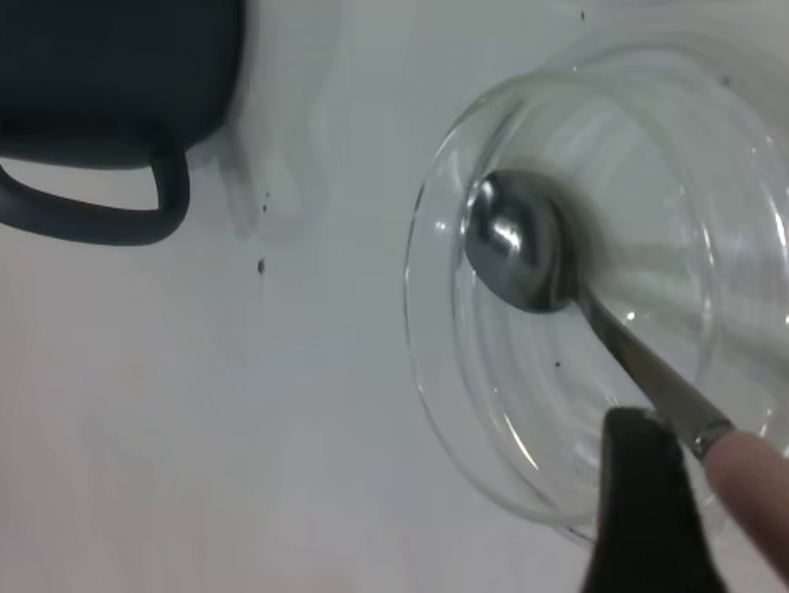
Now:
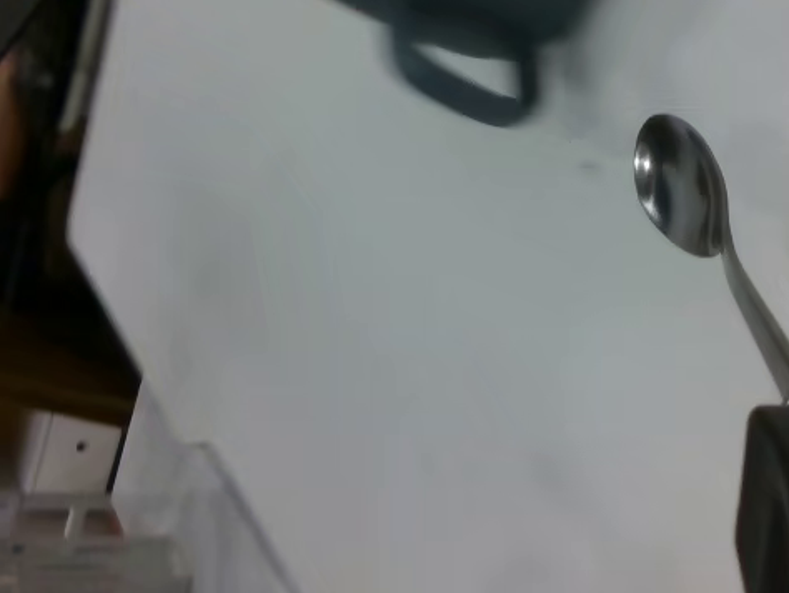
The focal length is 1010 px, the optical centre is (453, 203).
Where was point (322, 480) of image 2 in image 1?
out of view
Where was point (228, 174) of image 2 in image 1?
out of view
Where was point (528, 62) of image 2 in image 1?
[172, 163]
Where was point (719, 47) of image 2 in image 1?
[349, 103]
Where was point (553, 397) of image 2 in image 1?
[280, 544]
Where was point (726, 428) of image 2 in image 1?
[437, 548]
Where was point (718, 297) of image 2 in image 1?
[401, 391]
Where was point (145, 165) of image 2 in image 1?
out of view
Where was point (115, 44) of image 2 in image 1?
out of view
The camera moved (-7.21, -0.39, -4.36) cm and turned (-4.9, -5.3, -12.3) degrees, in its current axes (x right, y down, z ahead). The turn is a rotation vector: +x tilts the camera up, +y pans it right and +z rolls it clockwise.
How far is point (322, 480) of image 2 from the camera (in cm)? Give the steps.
Match in image 1: out of view, so can't triangulate
Depth by eye ≈ 46.8 cm
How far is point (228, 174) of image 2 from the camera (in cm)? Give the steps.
Match in image 1: out of view, so can't triangulate
Depth by eye ≈ 61.3 cm
